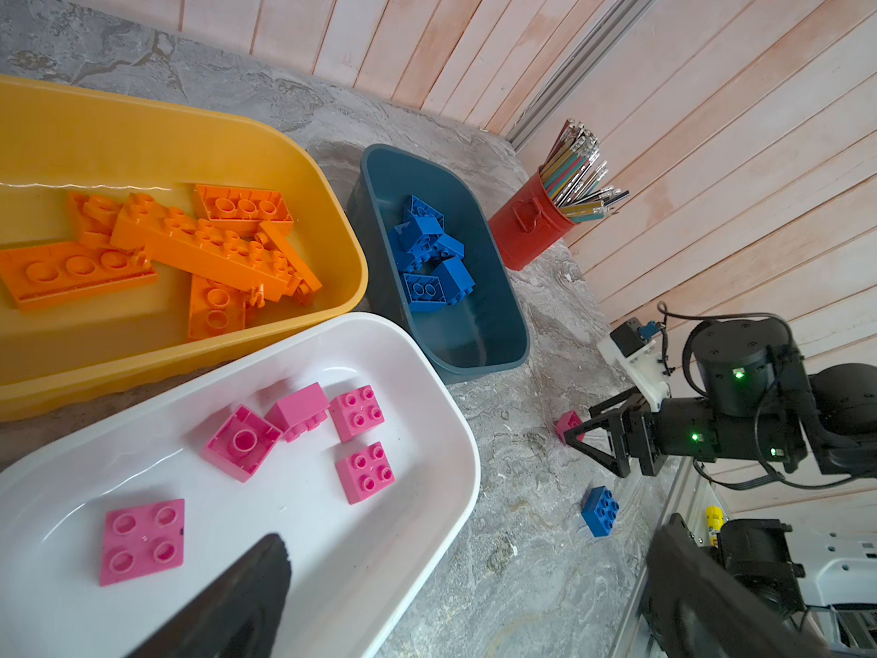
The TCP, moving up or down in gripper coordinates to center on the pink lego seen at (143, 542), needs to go 8.2 centimetres down.
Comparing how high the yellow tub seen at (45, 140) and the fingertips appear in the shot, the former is higher.
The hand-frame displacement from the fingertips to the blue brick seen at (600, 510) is 16.2 centimetres to the right, 27.9 centimetres down and 24.1 centimetres forward.
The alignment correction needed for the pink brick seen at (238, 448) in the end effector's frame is 13.9 centimetres to the left and 7.1 centimetres down.
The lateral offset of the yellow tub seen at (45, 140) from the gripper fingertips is 24.9 centimetres to the left.
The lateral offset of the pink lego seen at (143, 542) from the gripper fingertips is 16.2 centimetres to the left.
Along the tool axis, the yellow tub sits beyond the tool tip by 18.7 centimetres.
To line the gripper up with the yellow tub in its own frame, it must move 8.8 centimetres up.
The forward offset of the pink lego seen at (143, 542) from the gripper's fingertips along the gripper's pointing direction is 6.4 centimetres.
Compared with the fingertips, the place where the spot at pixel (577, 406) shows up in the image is higher.
